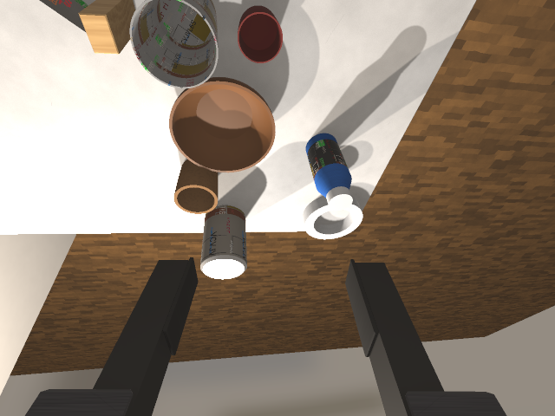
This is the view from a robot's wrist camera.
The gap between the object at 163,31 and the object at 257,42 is 1.9 cm.
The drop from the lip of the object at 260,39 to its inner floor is 2.8 cm.
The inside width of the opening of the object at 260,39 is 4.2 cm.
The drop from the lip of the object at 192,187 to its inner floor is 5.7 cm.
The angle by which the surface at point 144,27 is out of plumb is 3°.
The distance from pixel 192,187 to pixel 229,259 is 12.6 cm.
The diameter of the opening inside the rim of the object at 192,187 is 5.0 cm.
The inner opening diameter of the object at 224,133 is 11.7 cm.
